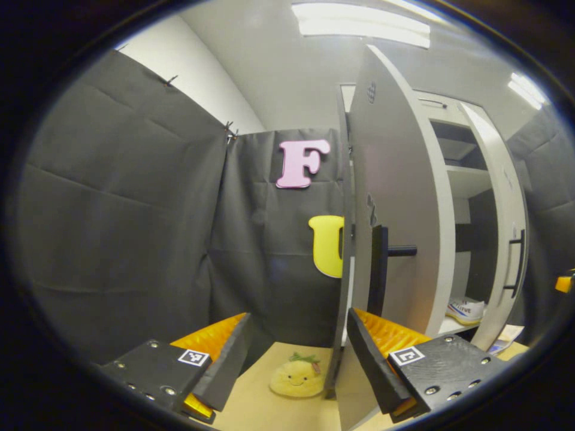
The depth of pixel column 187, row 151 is 32 in.
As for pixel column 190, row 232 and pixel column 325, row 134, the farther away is pixel column 325, row 134.
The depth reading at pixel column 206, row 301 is 33 in.
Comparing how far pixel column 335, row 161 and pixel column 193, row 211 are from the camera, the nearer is pixel column 193, row 211.
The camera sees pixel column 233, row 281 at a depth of 36 in.
